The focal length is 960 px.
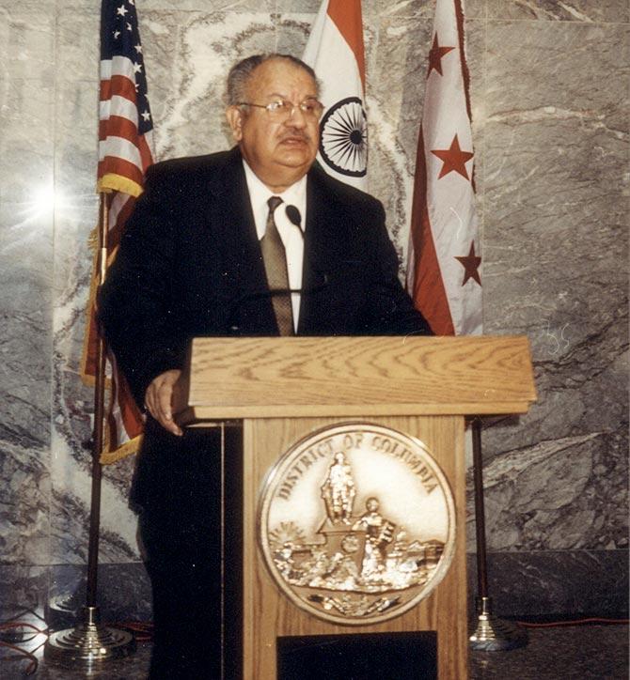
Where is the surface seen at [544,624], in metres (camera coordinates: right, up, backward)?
(1.03, -1.28, -4.30)

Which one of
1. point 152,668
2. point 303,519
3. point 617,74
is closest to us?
point 303,519

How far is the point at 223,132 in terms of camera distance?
14.6 ft

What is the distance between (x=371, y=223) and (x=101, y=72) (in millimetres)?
1744

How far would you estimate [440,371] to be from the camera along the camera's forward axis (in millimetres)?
1794

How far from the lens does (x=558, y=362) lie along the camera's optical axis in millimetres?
4617

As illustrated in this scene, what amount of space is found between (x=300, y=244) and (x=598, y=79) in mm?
2642

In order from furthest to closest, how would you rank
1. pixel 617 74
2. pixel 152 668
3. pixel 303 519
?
1. pixel 617 74
2. pixel 152 668
3. pixel 303 519

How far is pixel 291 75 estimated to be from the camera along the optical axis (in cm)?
283

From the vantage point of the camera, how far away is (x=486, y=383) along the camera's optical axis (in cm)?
181

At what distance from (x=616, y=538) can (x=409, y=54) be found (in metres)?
2.52

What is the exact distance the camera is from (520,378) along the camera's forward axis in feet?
6.04

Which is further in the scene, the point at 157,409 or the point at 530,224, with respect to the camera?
the point at 530,224

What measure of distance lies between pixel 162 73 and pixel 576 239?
6.95 feet

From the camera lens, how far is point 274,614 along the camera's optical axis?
68.3 inches

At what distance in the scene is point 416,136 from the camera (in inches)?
181

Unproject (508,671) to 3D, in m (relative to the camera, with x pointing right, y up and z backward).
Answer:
(0.73, -1.25, -3.61)

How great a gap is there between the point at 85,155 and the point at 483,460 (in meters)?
2.34

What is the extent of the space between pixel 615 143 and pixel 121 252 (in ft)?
9.65

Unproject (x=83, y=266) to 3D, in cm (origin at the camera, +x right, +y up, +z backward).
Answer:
(-105, 33, -433)

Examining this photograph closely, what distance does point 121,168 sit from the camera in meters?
3.89

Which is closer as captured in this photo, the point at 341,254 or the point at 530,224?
the point at 341,254

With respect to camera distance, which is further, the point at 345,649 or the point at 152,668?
the point at 152,668
